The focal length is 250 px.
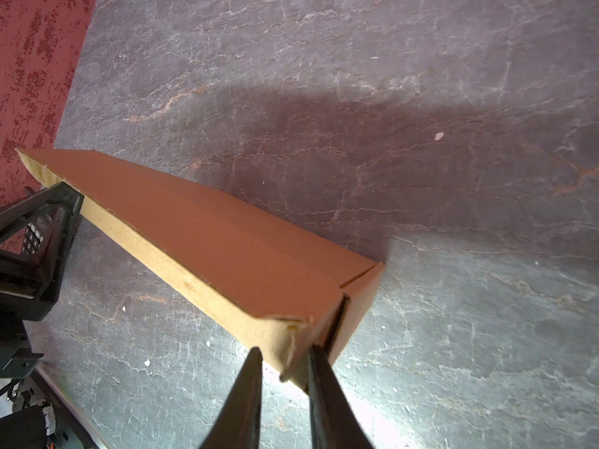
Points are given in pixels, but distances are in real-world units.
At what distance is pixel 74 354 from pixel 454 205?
0.53 m

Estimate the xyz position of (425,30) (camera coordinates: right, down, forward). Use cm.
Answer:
(11.5, -16.7, 23.7)

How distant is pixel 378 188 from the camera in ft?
0.78

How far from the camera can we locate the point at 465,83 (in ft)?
0.72

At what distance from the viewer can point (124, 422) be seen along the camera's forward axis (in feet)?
1.03

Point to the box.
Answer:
(218,241)

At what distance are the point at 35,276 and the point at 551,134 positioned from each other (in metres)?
0.38

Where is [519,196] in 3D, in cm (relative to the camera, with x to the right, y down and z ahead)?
(16.2, -2.0, 20.0)

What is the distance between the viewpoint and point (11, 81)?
1.428 ft

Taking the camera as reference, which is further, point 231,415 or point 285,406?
point 285,406

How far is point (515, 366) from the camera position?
19.1cm

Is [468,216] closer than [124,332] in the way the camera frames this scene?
Yes

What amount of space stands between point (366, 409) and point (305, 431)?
61mm

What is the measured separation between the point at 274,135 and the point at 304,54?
91 mm

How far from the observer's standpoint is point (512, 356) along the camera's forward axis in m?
0.19

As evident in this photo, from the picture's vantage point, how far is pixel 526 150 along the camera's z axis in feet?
0.66

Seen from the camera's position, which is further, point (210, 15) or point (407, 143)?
point (210, 15)

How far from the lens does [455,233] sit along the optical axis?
21.1cm
